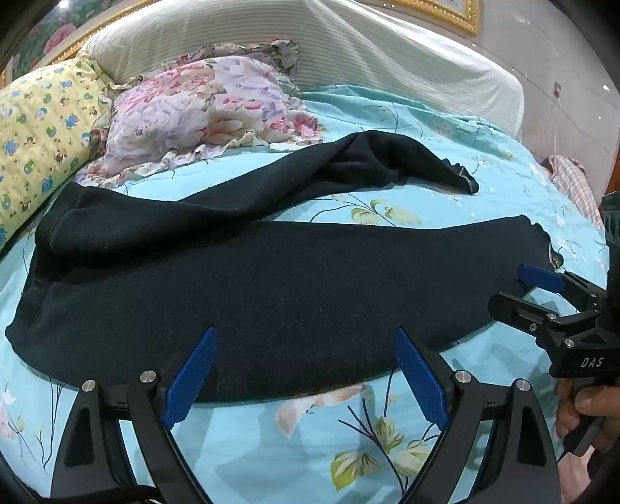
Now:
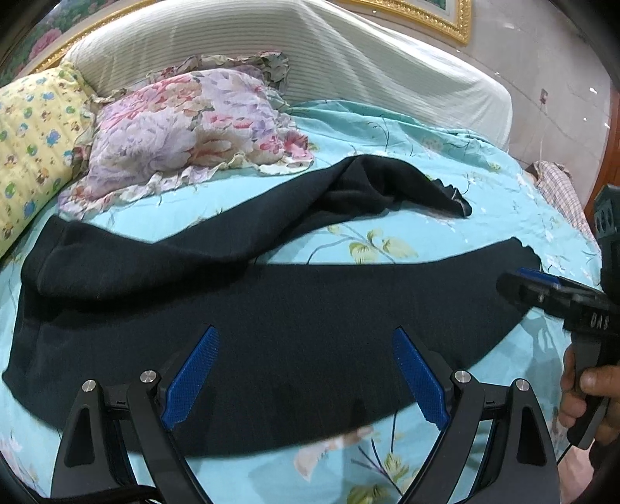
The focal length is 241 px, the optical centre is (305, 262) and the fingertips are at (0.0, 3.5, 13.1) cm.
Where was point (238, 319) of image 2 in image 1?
[237, 269]
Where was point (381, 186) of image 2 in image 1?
[385, 159]
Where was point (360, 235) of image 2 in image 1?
[363, 202]
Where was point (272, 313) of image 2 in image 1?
[270, 265]
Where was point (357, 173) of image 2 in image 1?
[361, 147]
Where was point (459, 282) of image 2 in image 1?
[463, 250]
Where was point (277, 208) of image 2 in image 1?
[281, 173]
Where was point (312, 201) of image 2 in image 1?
[316, 169]
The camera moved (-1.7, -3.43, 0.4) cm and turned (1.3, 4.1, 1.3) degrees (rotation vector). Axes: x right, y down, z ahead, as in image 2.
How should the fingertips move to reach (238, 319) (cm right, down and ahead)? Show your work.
Match in image 1: (237, 269)
Lens distortion: small
With the camera's turn undone = (237, 269) rotated by (-1.3, -4.1, -1.3) degrees = (218, 276)
Shift in y = 276 - 319 = -43 px
Pixels from centre = 276 - 262 = 14 px
Depth = (focal length * move down - pixels from centre * move ahead) / shift = (241 * (-3.43) - 14 * 0.4) / (-43) = (-826.63 - 5.6) / (-43) = -832.23 / (-43) = 19.4 cm
Right of the camera ~ -5.6 cm
Down from the camera ~ 4.8 cm
Offset = (right, down, depth) - fingertips = (-5.6, 4.8, 19.4) - (0.0, 3.5, 13.1) = (-5.6, 1.3, 6.3) cm
Between the fingers? no
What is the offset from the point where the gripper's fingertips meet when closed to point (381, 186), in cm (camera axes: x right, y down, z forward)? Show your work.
Match in image 1: (385, 159)
Lens distortion: too large to triangulate
Depth ~ 31.6 cm
Right of the camera ~ 10.7 cm
Down from the camera ~ -10.6 cm
Offset = (right, down, depth) - fingertips = (10.7, -10.6, 31.6) - (0.0, 3.5, 13.1) = (10.7, -14.1, 18.5) cm
Between the fingers? no
